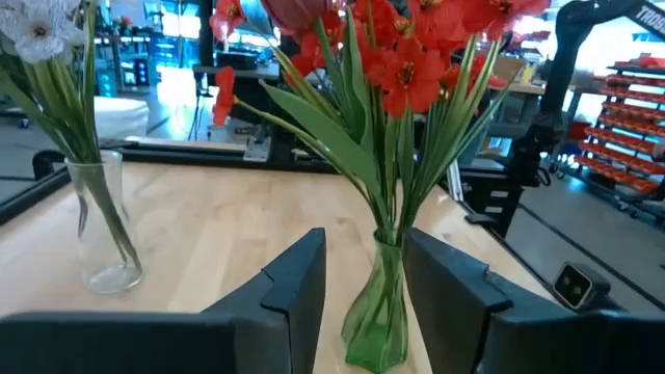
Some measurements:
(1) Tell me how far into the scene pixel [289, 151] sits, measured from the camera.
Solution: 30.2 in.
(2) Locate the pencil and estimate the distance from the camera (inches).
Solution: Not in this picture.
